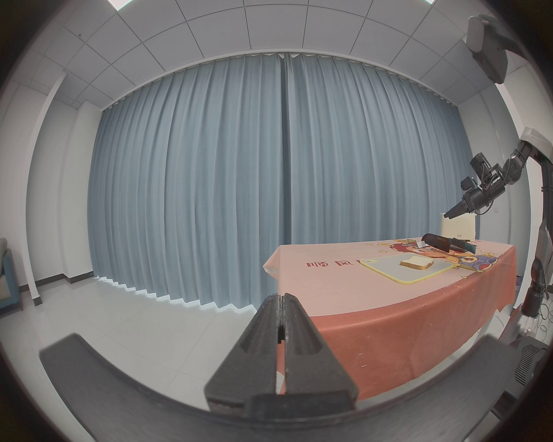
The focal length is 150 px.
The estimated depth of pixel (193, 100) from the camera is 124.1 cm.
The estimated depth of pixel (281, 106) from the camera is 119.8 cm.
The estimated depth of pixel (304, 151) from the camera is 124.2 cm.
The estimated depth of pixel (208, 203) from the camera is 127.8 cm.
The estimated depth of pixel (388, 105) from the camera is 116.8 cm.
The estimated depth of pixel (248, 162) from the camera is 124.6 cm.
